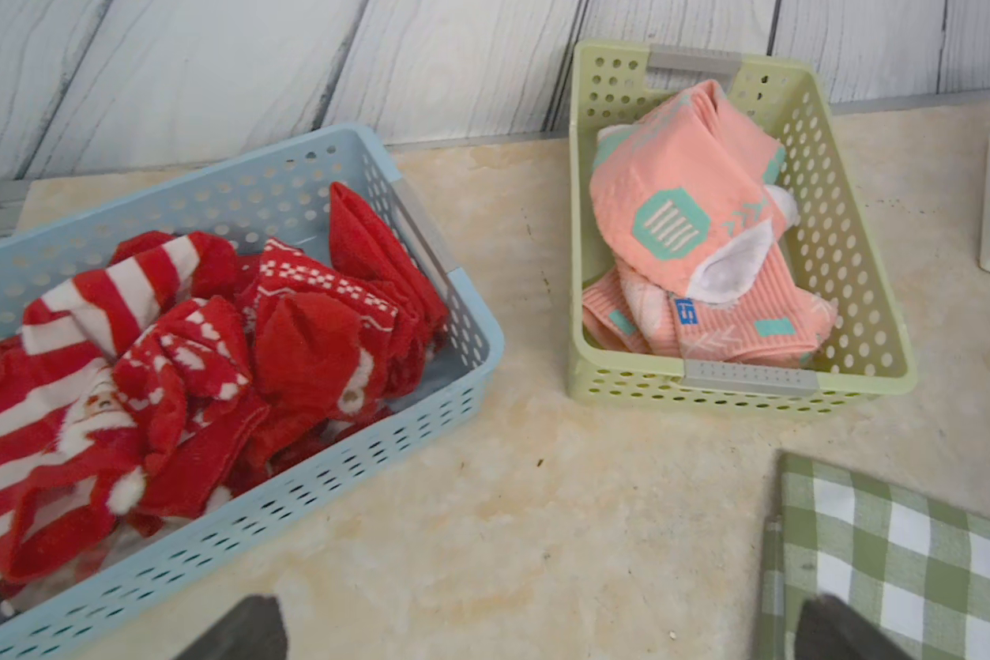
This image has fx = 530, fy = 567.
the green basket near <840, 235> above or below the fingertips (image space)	above
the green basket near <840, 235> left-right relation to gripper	right
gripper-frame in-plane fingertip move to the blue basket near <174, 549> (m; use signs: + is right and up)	(-0.167, -0.122)
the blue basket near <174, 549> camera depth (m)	0.253
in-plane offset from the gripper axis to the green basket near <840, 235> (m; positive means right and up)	(0.233, -0.042)
